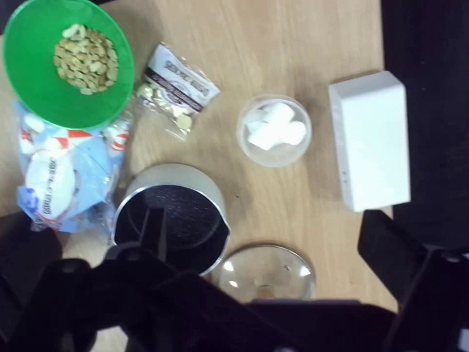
Mirror this picture across its horizontal midline: is the white power box at (367, 98) now right or left of centre?

Right.

If the image centre were the origin and the x-axis pointed left, would the white power box at (367, 98)'s x value be positive or negative?

Negative.

Which way must the camera pan, left or right, for the green bowl at (74, 110) to arrive at the middle of the frame?

Left.

